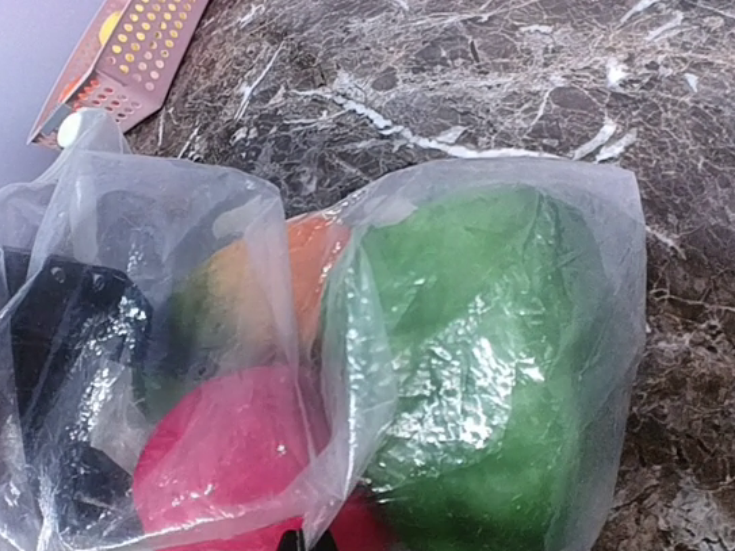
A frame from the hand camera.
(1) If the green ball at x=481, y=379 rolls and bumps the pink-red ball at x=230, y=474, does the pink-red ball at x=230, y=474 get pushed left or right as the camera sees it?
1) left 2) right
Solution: 1)
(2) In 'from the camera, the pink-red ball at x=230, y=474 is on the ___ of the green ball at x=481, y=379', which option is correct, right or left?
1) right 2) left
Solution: 2)
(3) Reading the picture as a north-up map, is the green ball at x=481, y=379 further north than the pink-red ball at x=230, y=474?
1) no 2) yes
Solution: 2)
